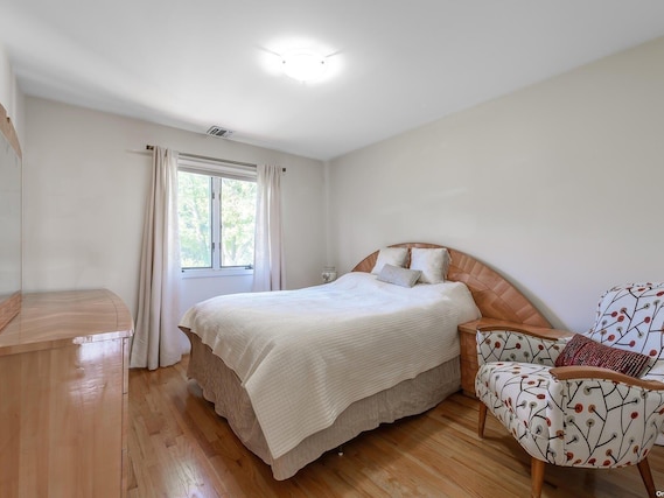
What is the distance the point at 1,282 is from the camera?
4.62 feet

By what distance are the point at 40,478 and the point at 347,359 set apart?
1.31m

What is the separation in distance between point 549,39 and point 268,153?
119 inches

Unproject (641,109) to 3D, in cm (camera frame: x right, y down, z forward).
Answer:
(203, -92, 203)

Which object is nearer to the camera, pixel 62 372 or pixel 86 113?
pixel 62 372

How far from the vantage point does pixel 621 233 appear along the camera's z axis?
210 cm

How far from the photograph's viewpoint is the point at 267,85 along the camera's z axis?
2426 mm

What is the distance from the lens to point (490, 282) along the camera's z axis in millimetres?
2699

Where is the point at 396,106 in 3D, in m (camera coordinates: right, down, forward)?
(0.60, -1.34, 2.85)

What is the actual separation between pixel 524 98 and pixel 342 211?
2.41 metres

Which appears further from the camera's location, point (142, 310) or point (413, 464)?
point (142, 310)

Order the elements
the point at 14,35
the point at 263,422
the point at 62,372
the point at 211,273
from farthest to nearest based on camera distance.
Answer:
the point at 211,273 → the point at 14,35 → the point at 263,422 → the point at 62,372

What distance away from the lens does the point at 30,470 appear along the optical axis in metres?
1.03

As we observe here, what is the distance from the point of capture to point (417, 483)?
1.52 metres

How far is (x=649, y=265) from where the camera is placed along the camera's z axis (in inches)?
78.7

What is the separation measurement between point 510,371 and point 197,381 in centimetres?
226

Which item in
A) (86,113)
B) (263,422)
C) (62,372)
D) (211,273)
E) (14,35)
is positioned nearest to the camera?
(62,372)

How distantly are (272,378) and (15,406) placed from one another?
0.91 metres

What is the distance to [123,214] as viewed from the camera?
116 inches

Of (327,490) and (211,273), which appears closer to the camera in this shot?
(327,490)

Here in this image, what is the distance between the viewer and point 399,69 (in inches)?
88.0

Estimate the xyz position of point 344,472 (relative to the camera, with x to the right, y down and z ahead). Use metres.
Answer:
(0.07, 1.18, 1.59)

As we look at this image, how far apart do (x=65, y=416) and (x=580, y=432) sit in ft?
6.66
